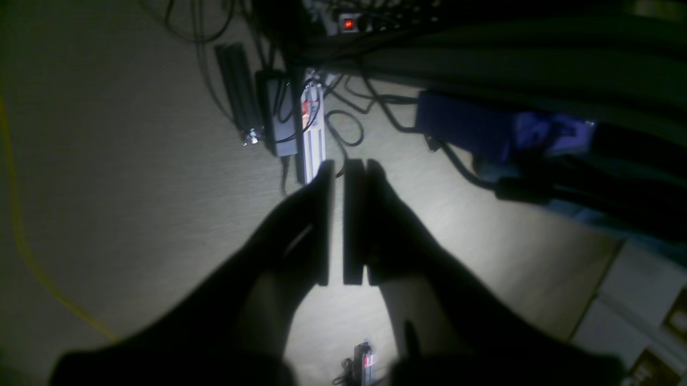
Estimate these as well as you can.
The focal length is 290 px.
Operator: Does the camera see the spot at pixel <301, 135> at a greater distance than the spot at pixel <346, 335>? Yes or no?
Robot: No.
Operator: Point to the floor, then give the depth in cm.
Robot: <107, 161>, 69.8 cm
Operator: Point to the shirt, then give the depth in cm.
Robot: I don't see any shirt in this image.
